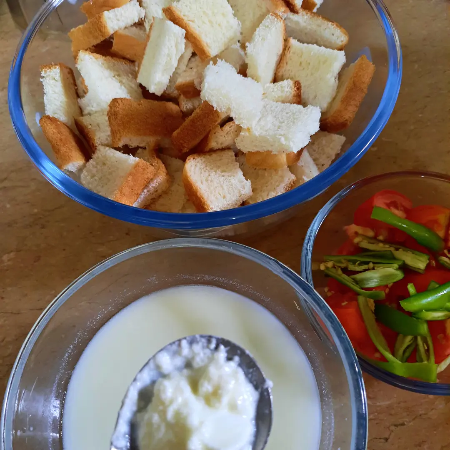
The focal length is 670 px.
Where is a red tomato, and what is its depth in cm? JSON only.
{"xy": [388, 203], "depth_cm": 33.7}
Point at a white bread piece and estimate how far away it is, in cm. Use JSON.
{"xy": [280, 128], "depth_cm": 32.2}
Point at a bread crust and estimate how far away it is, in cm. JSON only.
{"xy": [349, 97], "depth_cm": 33.6}
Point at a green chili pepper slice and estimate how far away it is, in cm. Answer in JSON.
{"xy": [410, 228], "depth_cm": 32.4}
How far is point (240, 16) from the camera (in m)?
0.362
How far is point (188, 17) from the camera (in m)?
0.344
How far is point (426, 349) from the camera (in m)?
0.311
